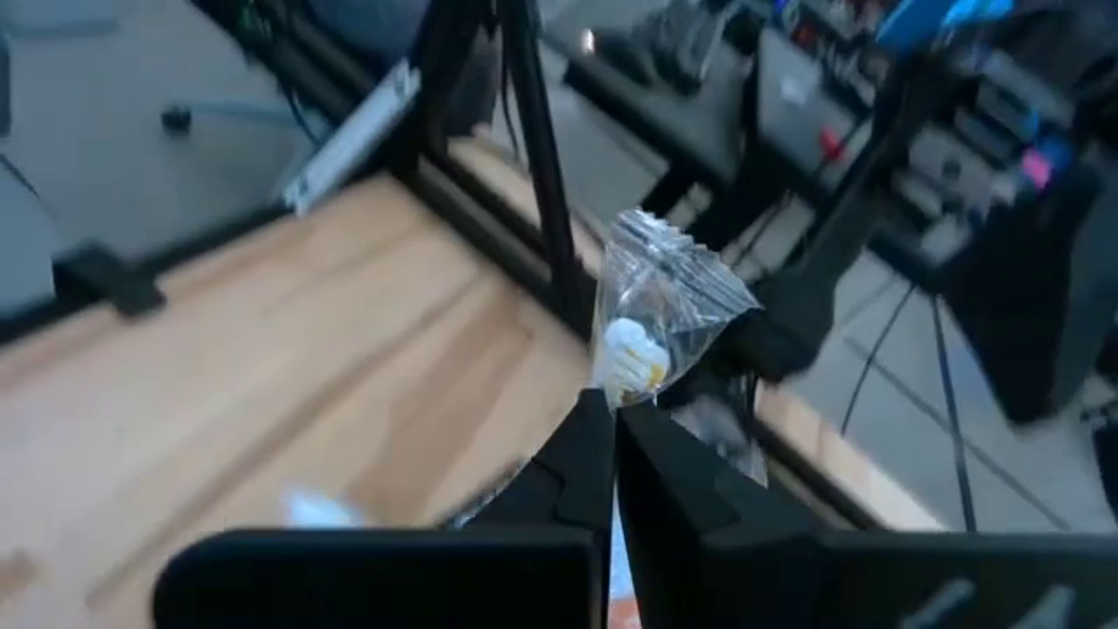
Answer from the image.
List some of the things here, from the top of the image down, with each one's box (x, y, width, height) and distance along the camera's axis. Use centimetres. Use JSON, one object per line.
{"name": "black metal frame", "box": [386, 0, 496, 529], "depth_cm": 56.4}
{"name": "clear plastic bag", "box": [283, 489, 86, 40], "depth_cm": 33.9}

